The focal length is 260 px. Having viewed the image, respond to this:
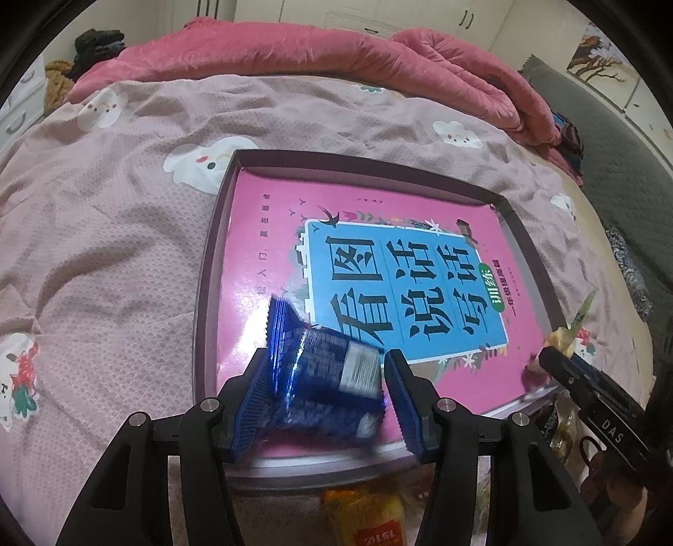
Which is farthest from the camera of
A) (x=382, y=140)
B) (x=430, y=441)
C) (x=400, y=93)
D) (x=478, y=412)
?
(x=400, y=93)

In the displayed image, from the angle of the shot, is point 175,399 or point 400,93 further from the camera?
point 400,93

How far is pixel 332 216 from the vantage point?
0.662ft

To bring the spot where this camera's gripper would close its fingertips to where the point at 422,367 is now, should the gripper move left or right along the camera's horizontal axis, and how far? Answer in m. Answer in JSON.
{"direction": "right", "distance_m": 0.060}

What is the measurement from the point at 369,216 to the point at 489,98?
0.740m

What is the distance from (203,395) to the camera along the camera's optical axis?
0.341ft

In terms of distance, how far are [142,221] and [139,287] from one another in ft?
0.164

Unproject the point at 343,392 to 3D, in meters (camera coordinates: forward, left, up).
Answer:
(0.099, -0.005, -0.043)

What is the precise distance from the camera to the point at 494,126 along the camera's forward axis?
1.862 feet

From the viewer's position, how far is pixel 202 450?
53 millimetres

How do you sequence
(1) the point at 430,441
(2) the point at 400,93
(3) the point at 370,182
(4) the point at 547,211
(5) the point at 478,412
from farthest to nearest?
(2) the point at 400,93
(4) the point at 547,211
(3) the point at 370,182
(5) the point at 478,412
(1) the point at 430,441

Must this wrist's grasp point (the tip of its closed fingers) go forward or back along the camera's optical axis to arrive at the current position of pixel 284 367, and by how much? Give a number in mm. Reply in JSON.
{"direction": "back", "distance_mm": 32}

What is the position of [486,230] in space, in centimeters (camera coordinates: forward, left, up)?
(24.5, -17.0, 6.3)

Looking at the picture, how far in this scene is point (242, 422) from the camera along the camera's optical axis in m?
0.070

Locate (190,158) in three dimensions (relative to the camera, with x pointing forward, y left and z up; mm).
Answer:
(195, 132, 121)

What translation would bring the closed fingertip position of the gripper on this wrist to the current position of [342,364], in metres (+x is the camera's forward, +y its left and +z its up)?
(-0.027, -0.005, 0.003)

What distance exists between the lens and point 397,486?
100mm

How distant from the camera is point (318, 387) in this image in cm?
9.6

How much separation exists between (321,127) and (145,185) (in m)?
0.191

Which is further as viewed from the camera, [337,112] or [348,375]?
[337,112]

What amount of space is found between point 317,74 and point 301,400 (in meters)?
0.616

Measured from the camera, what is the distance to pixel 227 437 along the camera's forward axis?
62mm

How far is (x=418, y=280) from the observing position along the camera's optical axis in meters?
0.190

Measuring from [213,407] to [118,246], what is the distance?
5.71 inches

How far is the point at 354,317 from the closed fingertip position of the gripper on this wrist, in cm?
4.1

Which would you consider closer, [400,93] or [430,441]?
[430,441]

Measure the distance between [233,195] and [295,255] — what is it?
0.070 meters
